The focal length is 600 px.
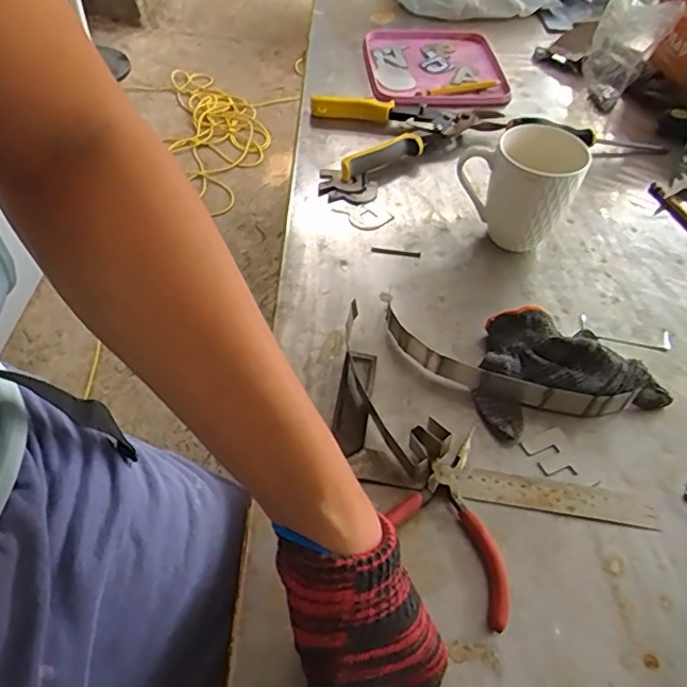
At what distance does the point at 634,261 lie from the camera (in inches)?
24.73

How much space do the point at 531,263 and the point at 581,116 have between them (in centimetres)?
35.1

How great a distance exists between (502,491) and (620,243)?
347 mm

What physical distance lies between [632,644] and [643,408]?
19.7 cm

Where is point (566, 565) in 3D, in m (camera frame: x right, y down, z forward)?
(0.156, 0.155, 0.421)

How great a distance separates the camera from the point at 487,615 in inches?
15.47

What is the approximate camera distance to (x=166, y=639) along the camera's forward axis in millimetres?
394

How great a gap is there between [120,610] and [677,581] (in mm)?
373

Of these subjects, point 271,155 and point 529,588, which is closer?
point 529,588

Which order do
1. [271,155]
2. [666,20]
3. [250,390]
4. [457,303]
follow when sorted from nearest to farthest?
1. [250,390]
2. [457,303]
3. [666,20]
4. [271,155]

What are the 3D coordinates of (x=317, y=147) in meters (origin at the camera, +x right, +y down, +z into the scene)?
(-0.031, -0.236, 0.722)

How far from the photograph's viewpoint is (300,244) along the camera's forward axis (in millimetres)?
613

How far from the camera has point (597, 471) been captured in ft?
1.525

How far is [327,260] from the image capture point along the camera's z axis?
612 millimetres

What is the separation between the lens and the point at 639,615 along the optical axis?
40.2cm

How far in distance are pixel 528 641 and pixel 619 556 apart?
0.314 ft

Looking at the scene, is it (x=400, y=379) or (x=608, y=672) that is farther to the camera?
(x=400, y=379)

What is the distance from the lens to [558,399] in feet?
1.602

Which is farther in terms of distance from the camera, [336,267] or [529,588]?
[336,267]

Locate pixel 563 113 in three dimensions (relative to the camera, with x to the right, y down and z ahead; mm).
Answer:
(310, -325, 850)

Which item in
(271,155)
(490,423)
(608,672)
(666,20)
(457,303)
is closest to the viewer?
(608,672)

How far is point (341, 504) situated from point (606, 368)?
11.59 inches

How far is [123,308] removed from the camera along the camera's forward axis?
0.303 metres
